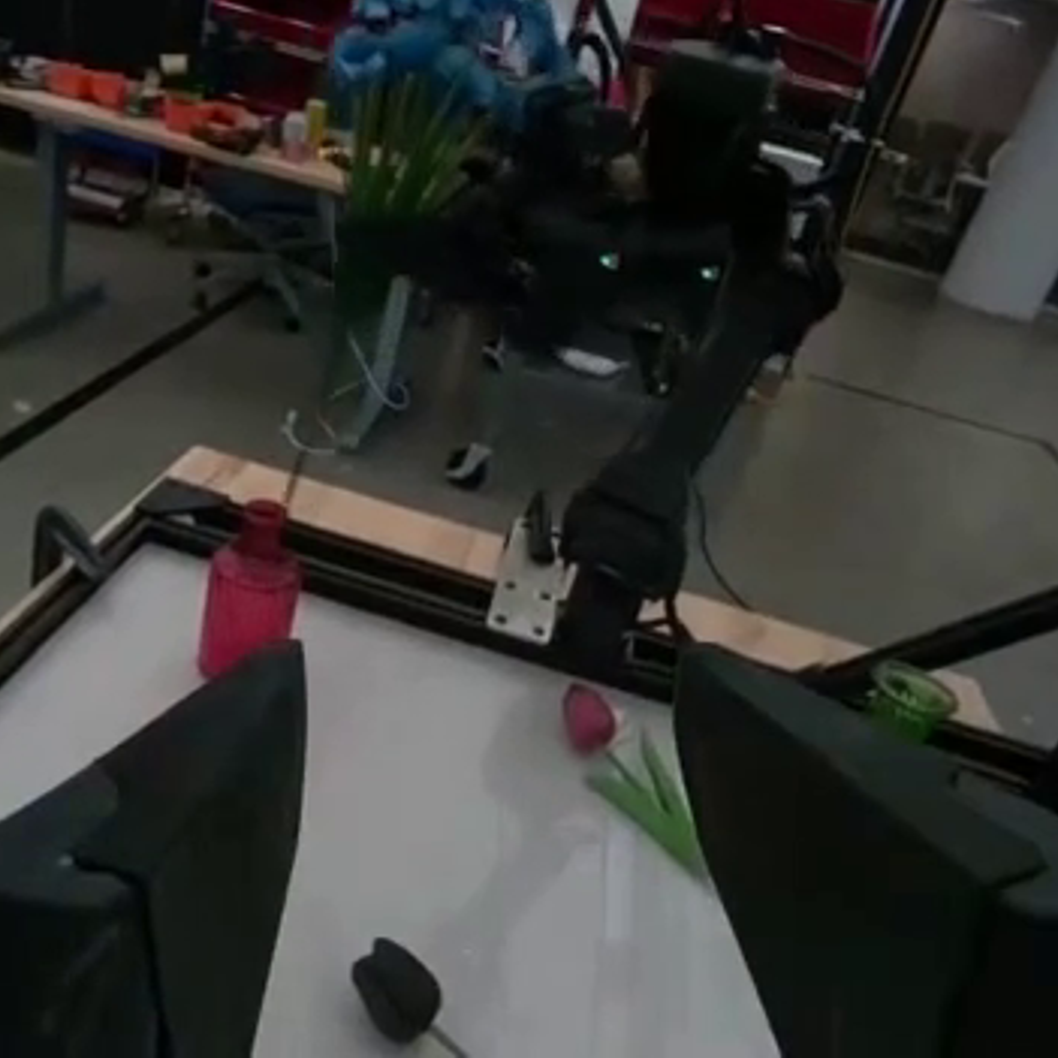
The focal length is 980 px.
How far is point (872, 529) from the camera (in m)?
3.207
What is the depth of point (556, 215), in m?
0.496
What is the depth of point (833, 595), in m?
2.751
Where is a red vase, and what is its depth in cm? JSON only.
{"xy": [248, 589], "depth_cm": 61.1}
